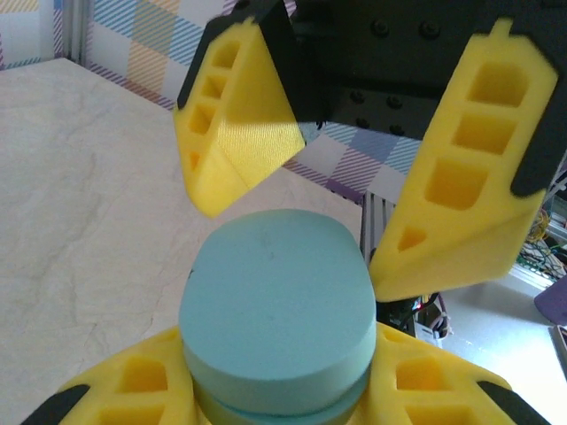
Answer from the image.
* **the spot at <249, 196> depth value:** 24.2 inches
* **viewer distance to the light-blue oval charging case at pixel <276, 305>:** 2.6 inches
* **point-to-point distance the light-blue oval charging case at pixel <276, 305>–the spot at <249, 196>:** 21.8 inches
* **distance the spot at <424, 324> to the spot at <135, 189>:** 19.4 inches
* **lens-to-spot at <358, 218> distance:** 27.7 inches
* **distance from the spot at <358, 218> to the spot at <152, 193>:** 15.6 inches
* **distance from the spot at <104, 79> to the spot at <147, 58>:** 4.2 inches
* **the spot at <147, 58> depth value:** 30.1 inches
